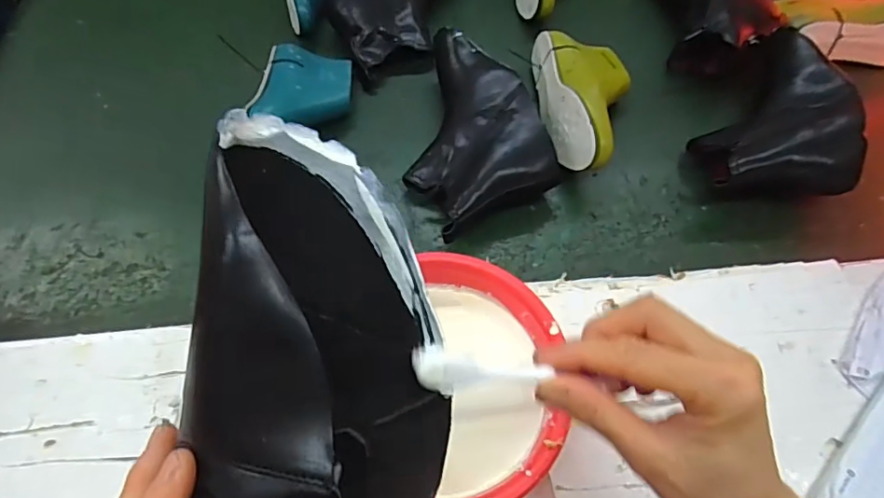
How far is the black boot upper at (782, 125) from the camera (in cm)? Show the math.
Edges: (686, 145), (866, 145)
Actual size ~ 20.4 cm
Size in pixels = 866 - 686 = 180 px
Focal length ~ 530 px
Distance = focal length * actual size / size in pixels = 530 * 20.4 / 180 = 60.1 cm
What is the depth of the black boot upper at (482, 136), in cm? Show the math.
Edges: (438, 29), (527, 200)
Actual size ~ 22.0 cm
Size in pixels = sqrt((527 - 438)**2 + (200 - 29)**2) = 193 px
Distance = focal length * actual size / size in pixels = 530 * 22.0 / 193 = 60.4 cm
